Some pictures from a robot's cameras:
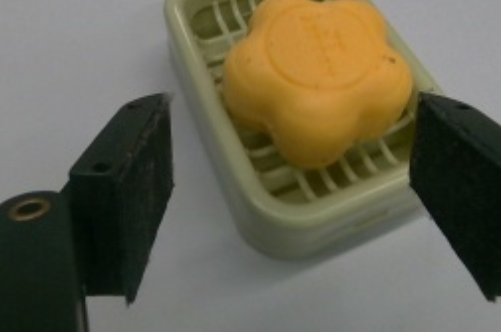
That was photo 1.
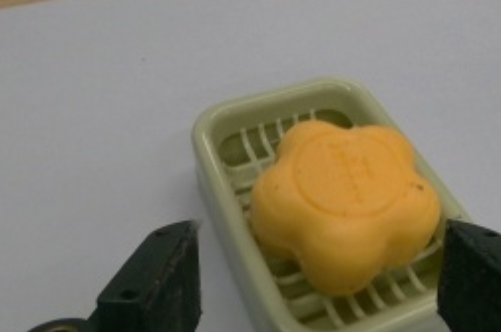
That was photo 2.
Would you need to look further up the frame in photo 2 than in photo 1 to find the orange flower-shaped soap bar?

no

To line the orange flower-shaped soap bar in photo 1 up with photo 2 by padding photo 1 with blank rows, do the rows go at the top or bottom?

top

